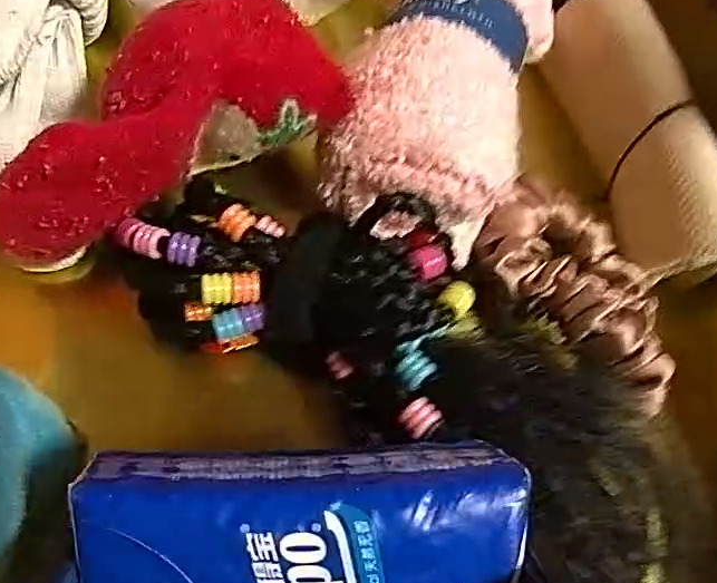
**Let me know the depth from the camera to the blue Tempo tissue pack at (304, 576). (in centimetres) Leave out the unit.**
9.4

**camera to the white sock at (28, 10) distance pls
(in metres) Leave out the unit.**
0.157

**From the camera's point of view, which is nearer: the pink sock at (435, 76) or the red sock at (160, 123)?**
red sock

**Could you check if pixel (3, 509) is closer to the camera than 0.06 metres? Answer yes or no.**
no

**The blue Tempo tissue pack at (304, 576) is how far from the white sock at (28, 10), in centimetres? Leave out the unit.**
15.6

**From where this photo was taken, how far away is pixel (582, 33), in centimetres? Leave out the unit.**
21.1

